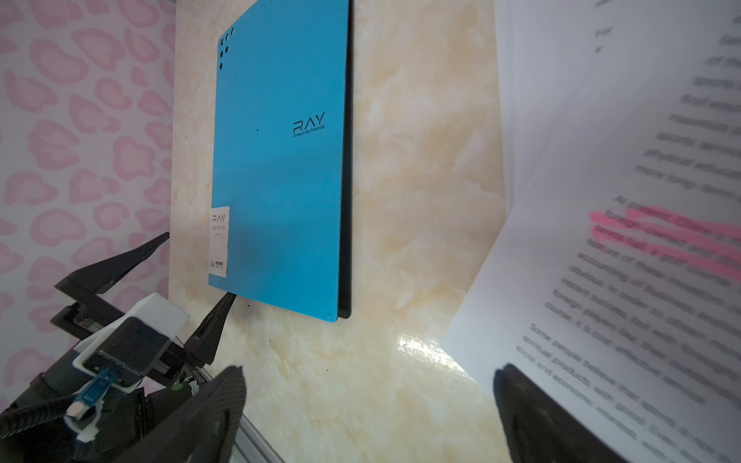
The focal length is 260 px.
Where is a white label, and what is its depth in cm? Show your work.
Position in the image: (219, 240)
Edge pixels: (218, 275), (219, 207)
Span in the image = sqrt((219 - 218)**2 + (275 - 207)**2) = 68 px
True span ~ 8.2 cm
Depth = focal length * true span / span in the image = 260 * 8.2 / 68 = 31.4 cm
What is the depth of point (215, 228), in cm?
34.1
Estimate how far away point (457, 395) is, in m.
0.15
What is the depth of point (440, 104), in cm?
16.0
